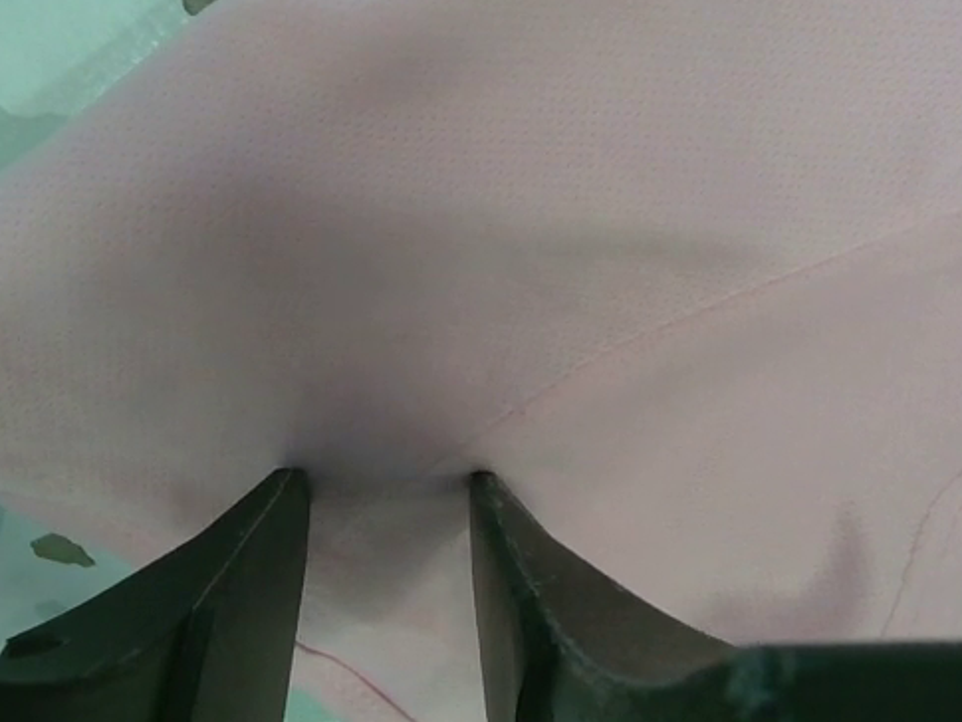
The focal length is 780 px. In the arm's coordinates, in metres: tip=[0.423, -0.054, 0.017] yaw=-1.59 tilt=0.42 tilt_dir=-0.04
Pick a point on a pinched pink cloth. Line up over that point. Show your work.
Pinched pink cloth: at (629, 193)
Spot straight below the gripper: (386, 478)
Gap right in the picture ≈ 0.041 m
Gap up in the picture ≈ 0.057 m
Picture right, in the arm's axes = (cos(yaw), sin(yaw)) = (cos(-1.59), sin(-1.59)) = (-0.019, -1.000)
Picture up, in the arm's axes = (-sin(yaw), cos(yaw)) = (1.000, -0.019)
Move = gap right × picture right + gap up × picture up = 0.041 × (-0.019, -1.000) + 0.057 × (1.000, -0.019) = (0.056, -0.042) m
New position = tip + move = (0.423, -0.054) + (0.056, -0.042) = (0.479, -0.096) m
Length of the move = √(0.056² + (-0.042)²) = 0.070 m
Lined up already (within 0.02 m)? 0.070 ≥ 0.02, so no
